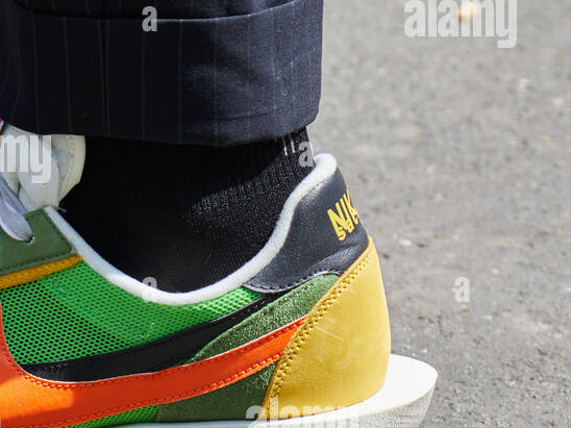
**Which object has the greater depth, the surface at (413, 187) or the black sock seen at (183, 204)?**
The surface at (413, 187).

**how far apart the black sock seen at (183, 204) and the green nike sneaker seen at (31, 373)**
8.4 centimeters.

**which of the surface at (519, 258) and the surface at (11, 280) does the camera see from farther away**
The surface at (519, 258).

